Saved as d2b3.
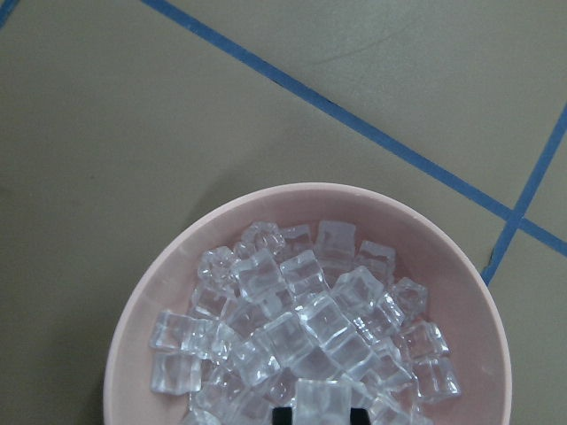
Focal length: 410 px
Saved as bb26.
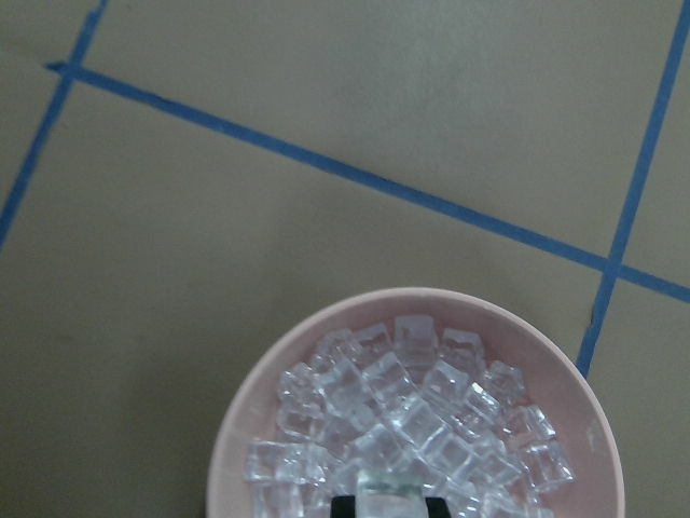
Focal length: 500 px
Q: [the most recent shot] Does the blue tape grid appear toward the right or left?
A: left
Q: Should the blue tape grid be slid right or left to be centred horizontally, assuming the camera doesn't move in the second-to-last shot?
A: left
